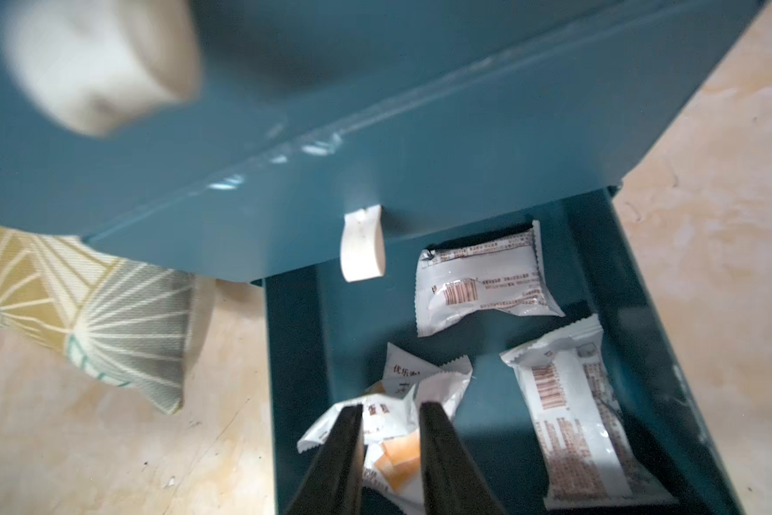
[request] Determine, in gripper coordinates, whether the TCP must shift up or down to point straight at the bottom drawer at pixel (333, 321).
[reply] down
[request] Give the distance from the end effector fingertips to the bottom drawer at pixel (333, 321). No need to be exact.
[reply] 5 in
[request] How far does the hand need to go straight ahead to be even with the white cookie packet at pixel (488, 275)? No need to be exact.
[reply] 4 in
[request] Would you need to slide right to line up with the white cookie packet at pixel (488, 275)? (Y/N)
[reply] Y
